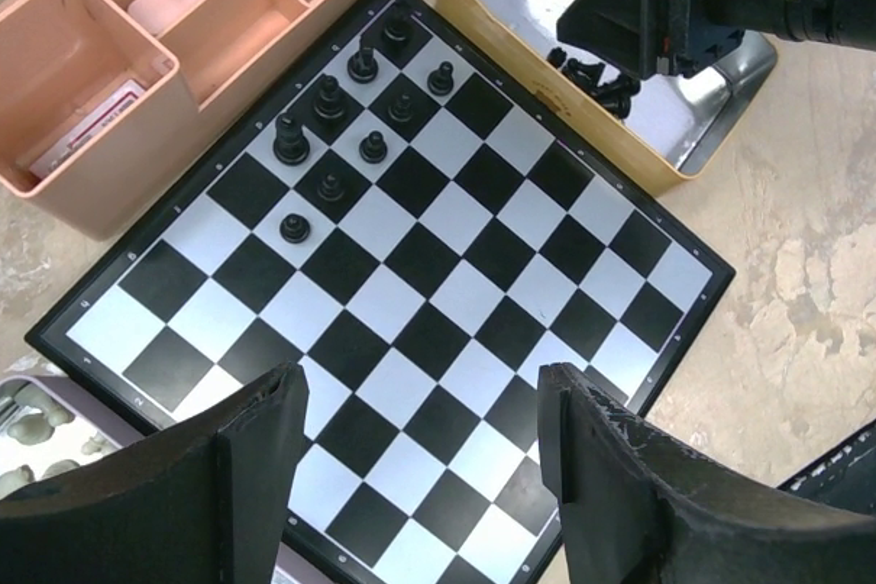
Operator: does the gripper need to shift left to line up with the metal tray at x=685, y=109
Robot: no
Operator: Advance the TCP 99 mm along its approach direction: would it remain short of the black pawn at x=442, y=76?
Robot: yes
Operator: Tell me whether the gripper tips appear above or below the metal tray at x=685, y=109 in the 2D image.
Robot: below
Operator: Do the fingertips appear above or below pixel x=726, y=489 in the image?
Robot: above
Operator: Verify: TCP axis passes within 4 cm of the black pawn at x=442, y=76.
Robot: no
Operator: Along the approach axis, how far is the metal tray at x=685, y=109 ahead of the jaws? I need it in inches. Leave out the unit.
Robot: 11.0
